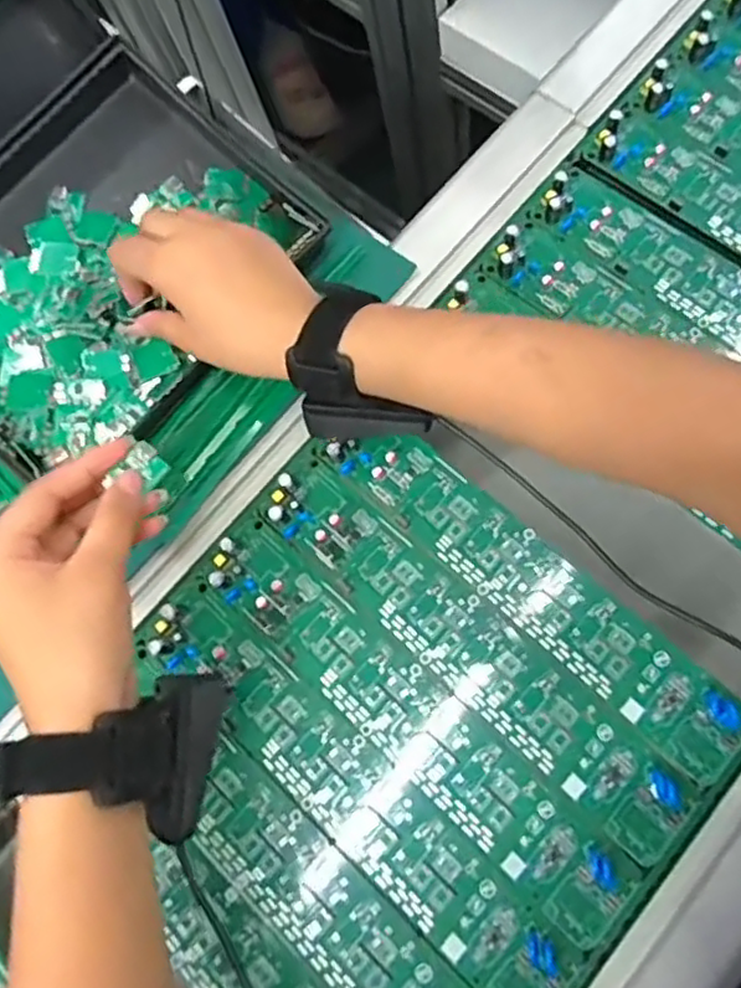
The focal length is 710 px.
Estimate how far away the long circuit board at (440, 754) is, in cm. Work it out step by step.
Opposite edges: (240, 534), (618, 933)
True span ~ 29.0 cm
Span in pixels = sqrt((618 - 240)**2 + (933 - 534)**2) = 550 px
Distance from the camera = focal length * true span / span in pixels = 710 * 29.0 / 550 = 37.4 cm
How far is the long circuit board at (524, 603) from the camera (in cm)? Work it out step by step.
Opposite edges: (297, 459), (706, 791)
True span ~ 28.3 cm
Span in pixels = sqrt((706 - 297)**2 + (791 - 459)**2) = 527 px
Distance from the camera = focal length * true span / span in pixels = 710 * 28.3 / 527 = 38.1 cm
